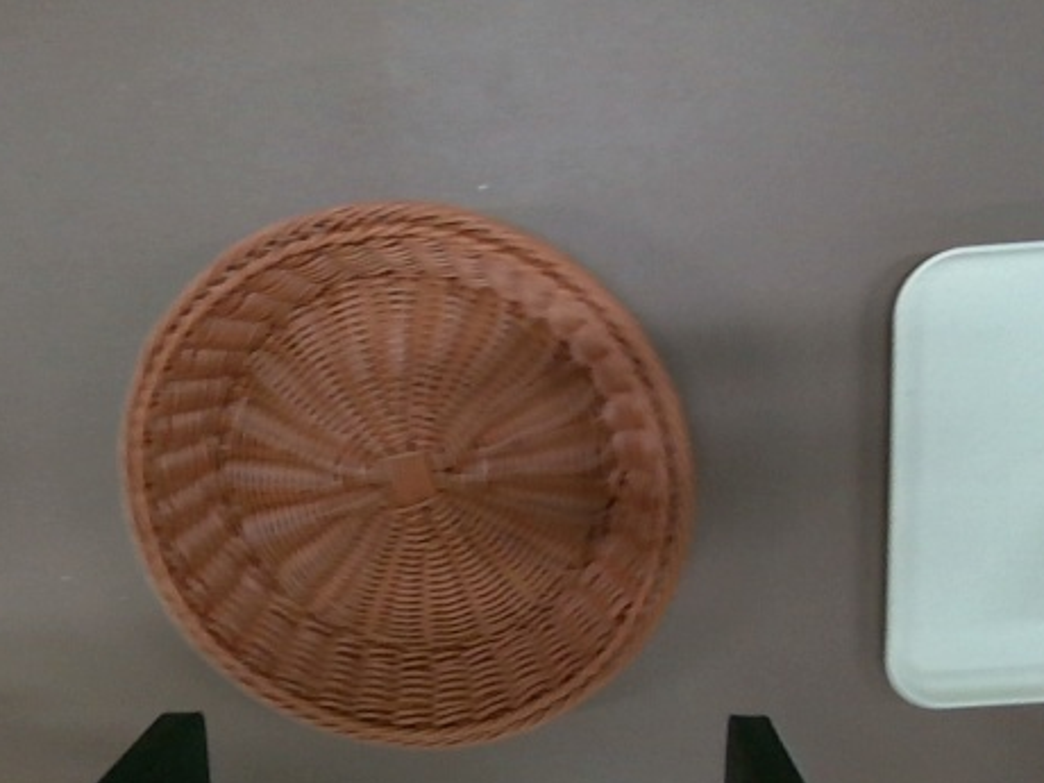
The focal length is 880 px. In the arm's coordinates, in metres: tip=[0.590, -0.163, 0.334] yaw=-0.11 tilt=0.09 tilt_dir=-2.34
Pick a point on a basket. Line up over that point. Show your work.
Basket: pixel (409, 473)
Going straight down, the gripper lands at: (546, 402)
Gap right in the image: about -0.076 m
Gap up in the image: about -0.040 m
Image right, in the arm's axes = (cos(yaw), sin(yaw)) = (cos(-0.11), sin(-0.11)) = (0.994, -0.110)
Image up, in the arm's axes = (-sin(yaw), cos(yaw)) = (0.110, 0.994)
Move = gap right * image right + gap up * image up = -0.076 * (0.994, -0.110) + (-0.040) * (0.110, 0.994) = (-0.080, -0.031) m
Target = tip + move = (0.590, -0.163) + (-0.080, -0.031) = (0.510, -0.194) m
Length of the move = sqrt((-0.080)^2 + (-0.031)^2) = 0.086 m
Lined up before the move (within 0.02 m)? 0.086 >= 0.02, so no
